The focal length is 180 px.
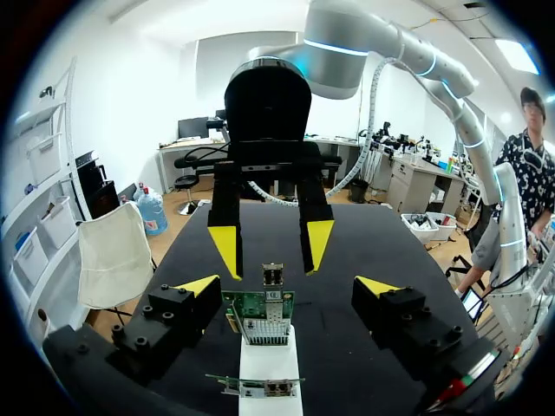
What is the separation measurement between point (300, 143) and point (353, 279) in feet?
0.949

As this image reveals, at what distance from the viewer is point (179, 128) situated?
8.179 ft

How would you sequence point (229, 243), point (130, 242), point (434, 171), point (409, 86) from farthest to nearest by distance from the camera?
point (409, 86)
point (434, 171)
point (130, 242)
point (229, 243)

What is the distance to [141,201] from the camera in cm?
138.5

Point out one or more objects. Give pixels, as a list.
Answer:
- small metal optical module (274, 276)

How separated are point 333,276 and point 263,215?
279 millimetres

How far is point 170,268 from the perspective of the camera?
32.6cm

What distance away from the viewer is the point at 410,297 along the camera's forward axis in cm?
6.2

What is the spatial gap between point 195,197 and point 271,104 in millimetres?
2565

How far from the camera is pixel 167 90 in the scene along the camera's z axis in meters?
1.923

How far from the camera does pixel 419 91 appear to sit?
2029mm

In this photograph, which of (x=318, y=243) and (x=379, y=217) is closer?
(x=318, y=243)

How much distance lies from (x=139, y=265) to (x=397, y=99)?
148.89 inches

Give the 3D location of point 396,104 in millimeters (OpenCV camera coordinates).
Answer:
(1853, -1803, 2243)

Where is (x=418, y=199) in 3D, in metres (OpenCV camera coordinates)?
(1.428, -0.133, 1.590)

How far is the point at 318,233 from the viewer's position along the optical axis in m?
0.136

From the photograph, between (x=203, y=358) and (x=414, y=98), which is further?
(x=414, y=98)

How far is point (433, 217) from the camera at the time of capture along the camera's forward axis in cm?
164.4
